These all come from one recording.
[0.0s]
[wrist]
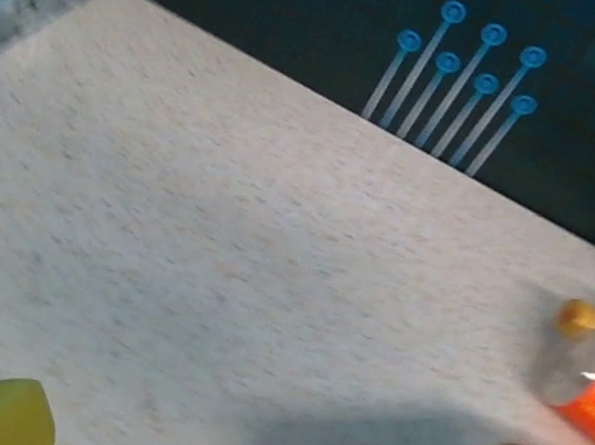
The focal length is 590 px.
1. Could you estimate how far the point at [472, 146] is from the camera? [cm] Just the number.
52
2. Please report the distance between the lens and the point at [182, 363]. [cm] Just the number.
33
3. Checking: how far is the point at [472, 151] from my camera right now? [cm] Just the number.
52
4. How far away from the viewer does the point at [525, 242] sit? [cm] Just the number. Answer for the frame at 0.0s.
50
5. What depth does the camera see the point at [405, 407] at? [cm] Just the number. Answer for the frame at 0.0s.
36
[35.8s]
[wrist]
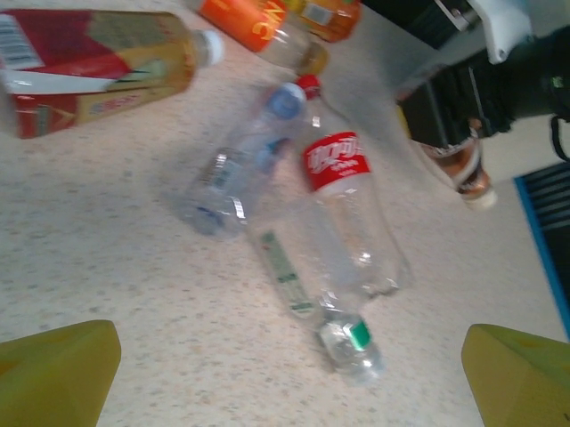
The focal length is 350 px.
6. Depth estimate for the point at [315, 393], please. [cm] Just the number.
30
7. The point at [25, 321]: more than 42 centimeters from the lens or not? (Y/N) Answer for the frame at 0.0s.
N
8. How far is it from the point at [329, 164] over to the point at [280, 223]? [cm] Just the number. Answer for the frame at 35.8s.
9
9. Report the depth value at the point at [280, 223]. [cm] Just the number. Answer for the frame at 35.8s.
28
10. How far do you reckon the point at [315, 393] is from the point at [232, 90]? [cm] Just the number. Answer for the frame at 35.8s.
30
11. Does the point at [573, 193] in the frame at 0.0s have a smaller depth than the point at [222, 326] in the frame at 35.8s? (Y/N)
N
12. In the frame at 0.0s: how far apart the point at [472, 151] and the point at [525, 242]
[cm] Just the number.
9
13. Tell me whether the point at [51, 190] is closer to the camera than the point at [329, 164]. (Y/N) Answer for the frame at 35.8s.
Y
